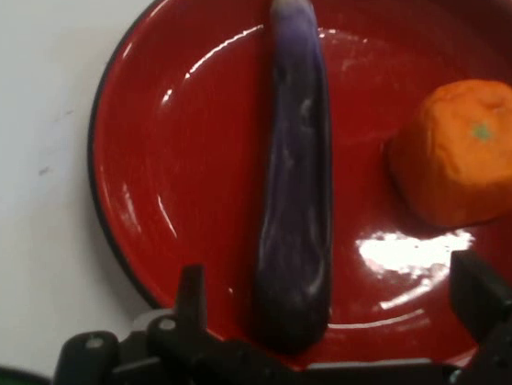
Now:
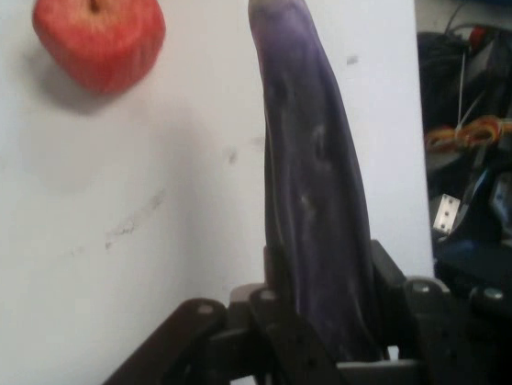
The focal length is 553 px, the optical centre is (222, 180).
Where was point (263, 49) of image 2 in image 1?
moved
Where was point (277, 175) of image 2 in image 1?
moved
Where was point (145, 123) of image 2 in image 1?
out of view
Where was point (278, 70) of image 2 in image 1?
moved
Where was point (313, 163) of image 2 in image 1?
moved
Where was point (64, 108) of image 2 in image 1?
out of view
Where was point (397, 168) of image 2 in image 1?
out of view
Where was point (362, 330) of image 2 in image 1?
moved
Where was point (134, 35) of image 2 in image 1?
out of view
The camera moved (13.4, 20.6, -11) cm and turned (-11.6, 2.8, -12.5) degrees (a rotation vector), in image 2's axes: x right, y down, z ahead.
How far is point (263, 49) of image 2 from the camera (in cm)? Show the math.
Match in image 1: it moved, so can't triangulate
Depth ≈ 17.5 cm
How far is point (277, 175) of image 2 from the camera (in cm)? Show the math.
Match in image 1: it moved, so can't triangulate
Depth ≈ 16.6 cm
